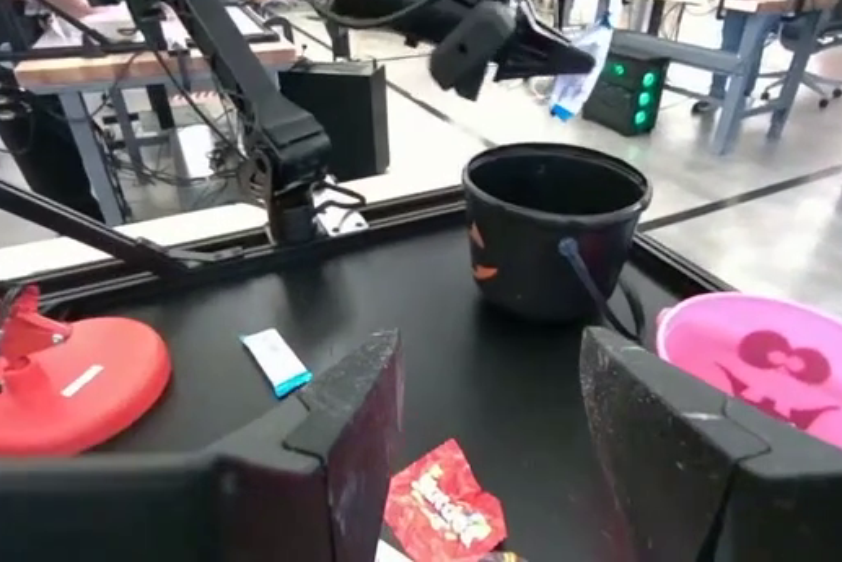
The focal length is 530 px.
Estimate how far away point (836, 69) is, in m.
4.434
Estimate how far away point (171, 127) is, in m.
3.056
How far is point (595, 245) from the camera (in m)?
0.449
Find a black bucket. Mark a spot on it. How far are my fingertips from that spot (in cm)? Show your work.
Where the fingertips would meet: at (494, 356), depth ~ 10.9 cm
Black bucket: at (556, 228), depth ~ 43.6 cm
Ahead = object depth - fingertip depth = 43.6 - 10.9 = 32.7 cm
Right of the fingertips ~ 8.2 cm
Down from the fingertips ~ -4.9 cm
Straight-line distance = sqrt(ahead**2 + right**2 + down**2) = sqrt(32.7**2 + 8.2**2 + (-4.9)**2) = 34.1 cm
